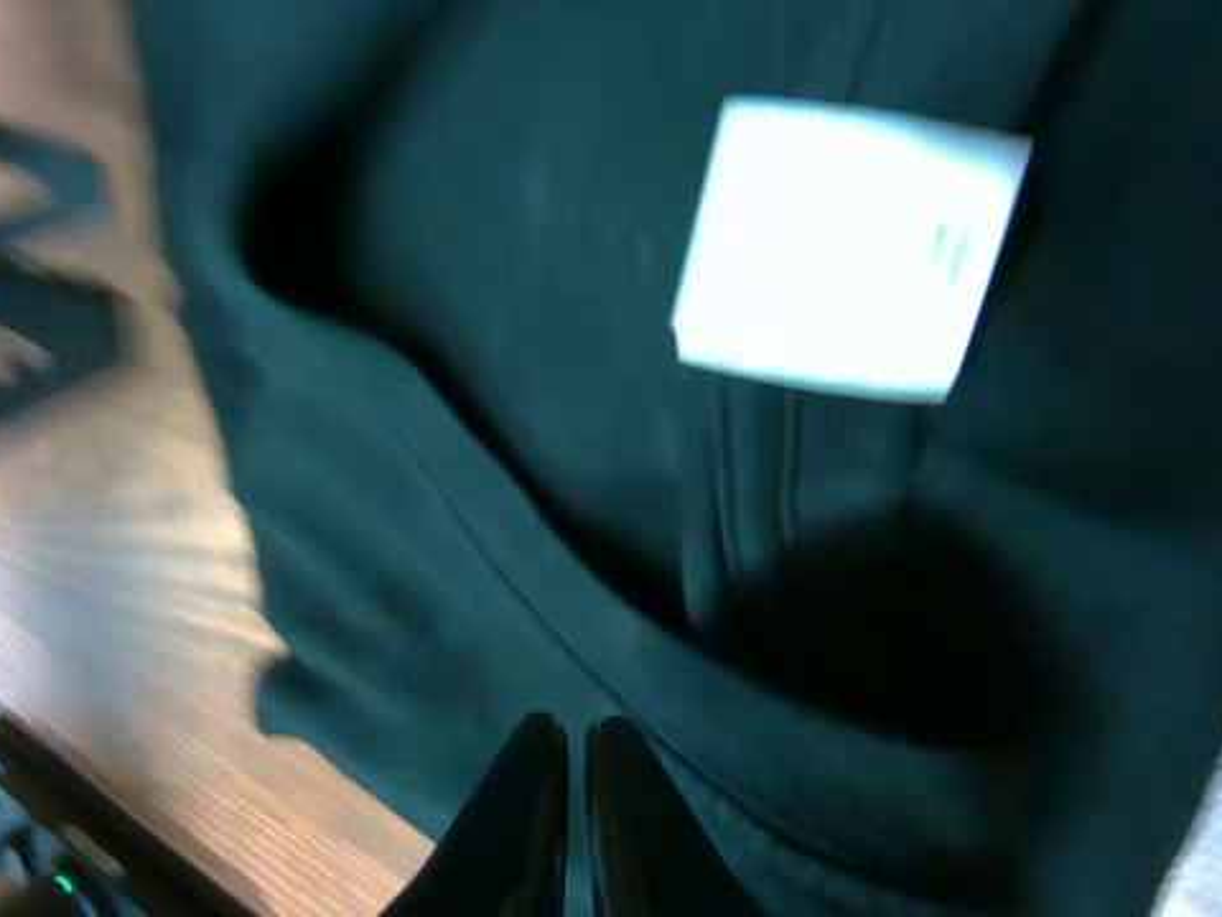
<question>xyz of the white tag relative to the camera, in millimetres, axes x right, y down, z forward.</question>
<answer>45, -41, 130</answer>
